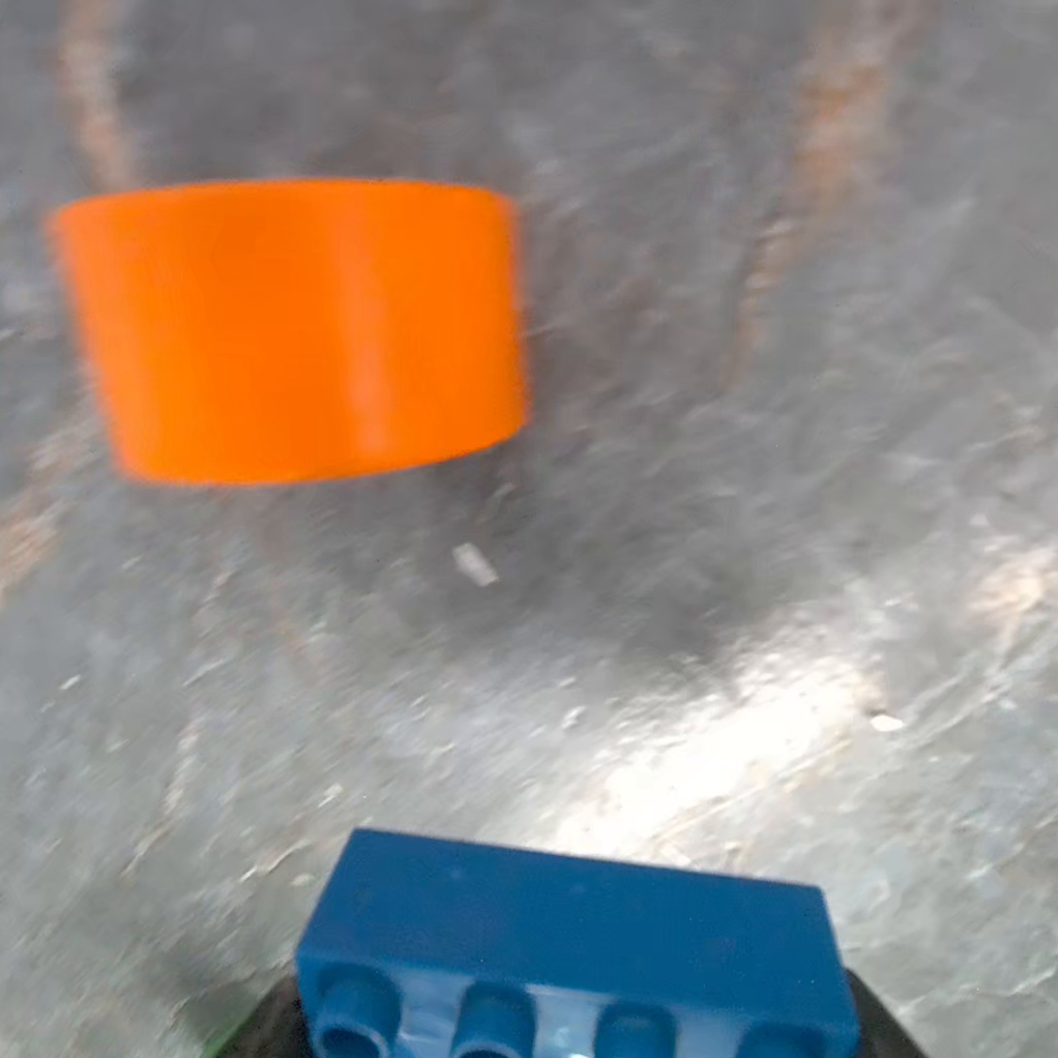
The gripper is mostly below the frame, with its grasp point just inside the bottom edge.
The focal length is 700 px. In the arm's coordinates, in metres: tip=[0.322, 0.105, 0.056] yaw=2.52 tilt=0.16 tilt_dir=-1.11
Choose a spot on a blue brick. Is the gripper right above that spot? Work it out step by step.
Blue brick: pixel (565, 919)
Where the gripper would land: (571, 1010)
Offset right in the image ≈ 0.000 m
Offset up in the image ≈ 0.019 m
Image right, in the arm's axes = (cos(yaw), sin(yaw)) = (cos(2.52), sin(2.52)) = (-0.813, 0.582)
Image up, in the arm's axes = (-sin(yaw), cos(yaw)) = (-0.582, -0.813)
Move = offset right · image right + offset up · image up = 0.000 · (-0.813, 0.582) + 0.019 · (-0.582, -0.813) = (-0.011, -0.015) m
Goal = tip + move = (0.322, 0.105) + (-0.011, -0.015) = (0.311, 0.090) m
Length of the move = √((-0.011)² + (-0.015)²) = 0.019 m
Lined up (within 0.02 m)? 0.019 < 0.02, so yes
